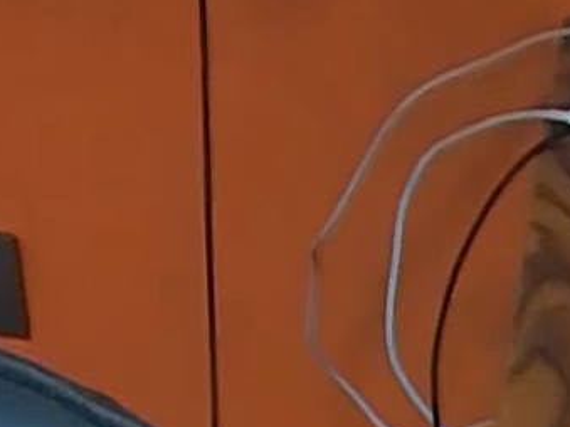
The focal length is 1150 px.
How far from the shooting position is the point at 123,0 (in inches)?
19.19

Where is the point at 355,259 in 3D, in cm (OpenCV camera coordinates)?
(3.8, 2.5, 62.6)

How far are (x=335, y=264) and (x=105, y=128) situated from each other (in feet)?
0.517

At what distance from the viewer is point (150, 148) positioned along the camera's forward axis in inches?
26.80

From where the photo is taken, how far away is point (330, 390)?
940mm

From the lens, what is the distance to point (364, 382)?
0.731 m

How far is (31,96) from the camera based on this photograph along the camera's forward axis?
68.4 centimetres

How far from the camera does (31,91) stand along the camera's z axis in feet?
2.193

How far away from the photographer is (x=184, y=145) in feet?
2.185

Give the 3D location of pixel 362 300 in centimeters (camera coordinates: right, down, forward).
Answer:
(4.4, 5.0, 66.2)

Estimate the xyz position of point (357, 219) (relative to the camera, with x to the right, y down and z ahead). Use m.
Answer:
(0.037, 0.003, 0.588)

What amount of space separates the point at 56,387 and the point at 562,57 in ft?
0.900

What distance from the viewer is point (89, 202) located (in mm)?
787

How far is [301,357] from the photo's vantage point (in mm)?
896

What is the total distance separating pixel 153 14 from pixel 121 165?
0.834 feet

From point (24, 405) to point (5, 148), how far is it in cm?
25.6

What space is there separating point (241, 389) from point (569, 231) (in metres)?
0.567
